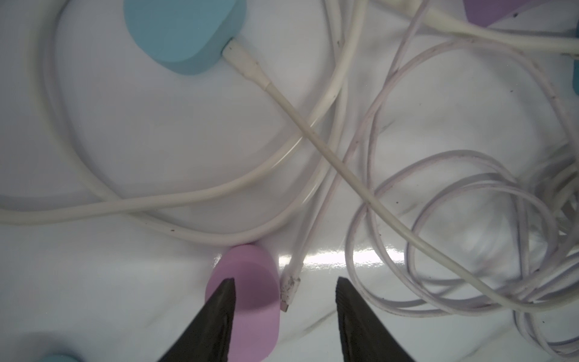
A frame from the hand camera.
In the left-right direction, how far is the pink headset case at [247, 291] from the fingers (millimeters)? 19 left
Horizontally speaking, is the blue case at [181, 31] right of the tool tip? No.
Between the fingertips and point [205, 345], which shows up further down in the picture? Point [205, 345].
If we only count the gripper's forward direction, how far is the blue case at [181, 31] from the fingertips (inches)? 1.6
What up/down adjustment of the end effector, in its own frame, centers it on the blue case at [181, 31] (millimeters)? 100 up
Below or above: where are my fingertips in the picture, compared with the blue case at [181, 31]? Below.
